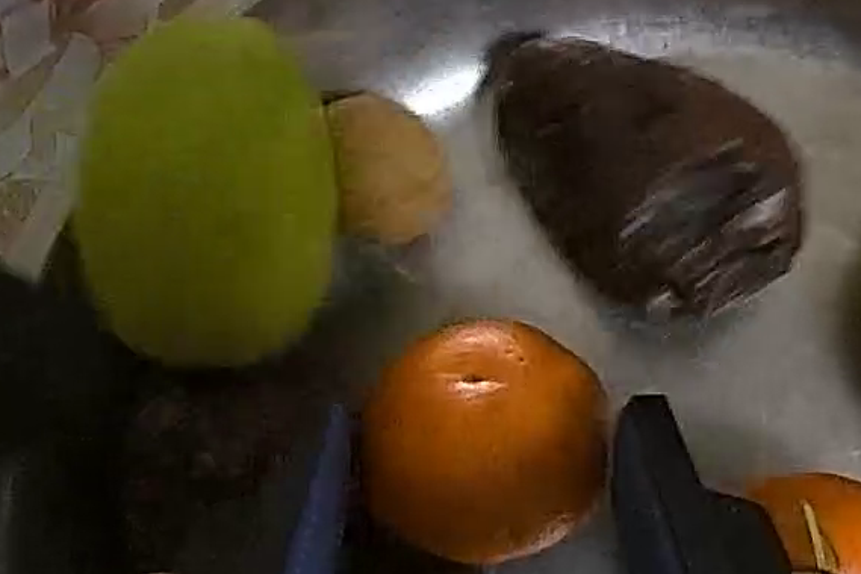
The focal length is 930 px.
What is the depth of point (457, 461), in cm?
12.2
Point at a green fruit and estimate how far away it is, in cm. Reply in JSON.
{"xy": [203, 214], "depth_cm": 12.1}
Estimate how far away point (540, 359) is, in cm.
12.9
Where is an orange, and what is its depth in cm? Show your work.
Location: (480, 432)
Opposite edges: (482, 320), (482, 564)
Span in pixels = 564 − 320 = 244 px
Physical span ≈ 3.5 cm
Depth = focal length × physical span / span in pixels = 930 × 3.5 / 244 = 13.3 cm
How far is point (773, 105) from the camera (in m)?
0.16
